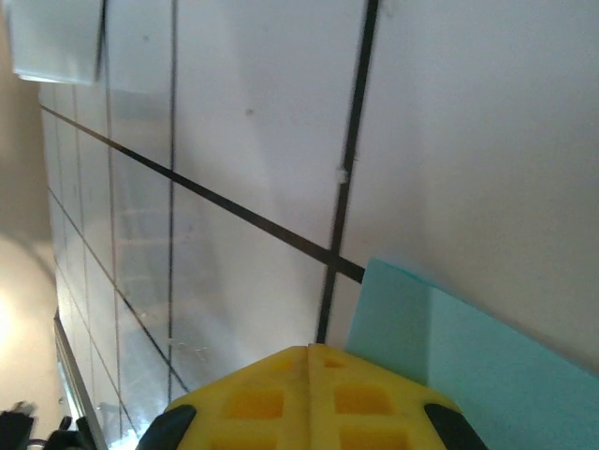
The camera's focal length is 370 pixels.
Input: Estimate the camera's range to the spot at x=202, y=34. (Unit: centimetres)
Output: 12.7cm
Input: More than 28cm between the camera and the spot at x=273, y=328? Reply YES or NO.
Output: NO
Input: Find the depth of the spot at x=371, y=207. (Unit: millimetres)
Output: 80mm
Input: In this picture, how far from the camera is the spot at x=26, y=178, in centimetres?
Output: 51.2cm
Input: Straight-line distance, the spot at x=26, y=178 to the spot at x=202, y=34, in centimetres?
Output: 51.9cm
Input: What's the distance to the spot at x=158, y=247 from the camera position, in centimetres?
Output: 18.4cm
